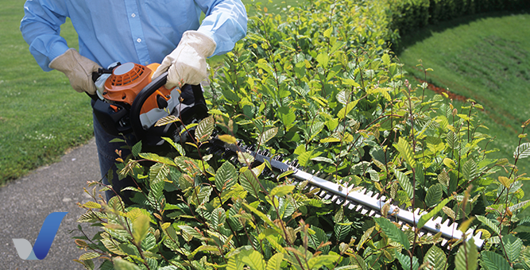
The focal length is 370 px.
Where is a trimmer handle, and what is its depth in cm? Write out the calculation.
Pixel: (142, 101)
Endpoints: (133, 131), (165, 71)
Apparent span = √((165 − 133)² + (131 − 71)²) = 68 px
True span ≈ 18.5 cm
Distance from the camera = focal length × true span / apparent span = 370 × 18.5 / 68 = 100.7 cm
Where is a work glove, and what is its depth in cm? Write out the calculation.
Pixel: (187, 60)
Endpoints: (165, 86), (208, 36)
Apparent span = √((208 − 165)² + (86 − 36)²) = 66 px
True span ≈ 19.5 cm
Distance from the camera = focal length × true span / apparent span = 370 × 19.5 / 66 = 109.3 cm
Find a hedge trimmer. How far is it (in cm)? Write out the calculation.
Pixel: (158, 101)
Endpoints: (94, 79), (479, 247)
Apparent span = √((479 − 94)² + (247 − 79)²) = 420 px
True span ≈ 118.8 cm
Distance from the camera = focal length × true span / apparent span = 370 × 118.8 / 420 = 104.7 cm
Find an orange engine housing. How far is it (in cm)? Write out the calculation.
Pixel: (133, 85)
Endpoints: (105, 81), (170, 90)
Apparent span = √((170 − 105)² + (90 − 81)²) = 66 px
True span ≈ 19.1 cm
Distance from the camera = focal length × true span / apparent span = 370 × 19.1 / 66 = 107.1 cm
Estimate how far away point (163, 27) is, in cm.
124.2
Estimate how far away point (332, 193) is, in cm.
79.4
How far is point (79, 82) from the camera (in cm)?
118.8
